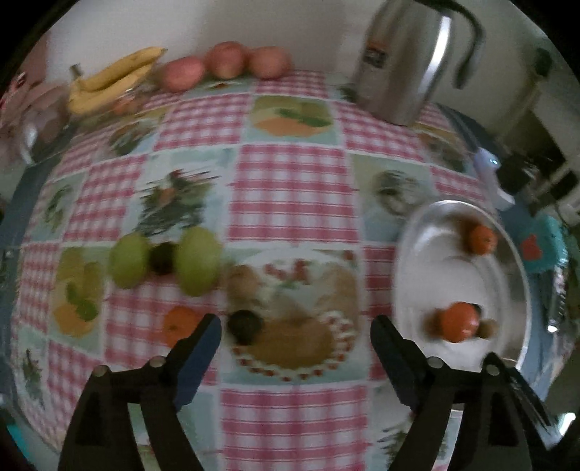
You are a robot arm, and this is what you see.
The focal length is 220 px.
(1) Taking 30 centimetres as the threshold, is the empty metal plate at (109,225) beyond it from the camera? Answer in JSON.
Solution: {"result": null}
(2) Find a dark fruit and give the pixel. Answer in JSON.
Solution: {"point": [245, 326]}
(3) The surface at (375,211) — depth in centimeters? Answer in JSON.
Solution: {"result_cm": 21.7}
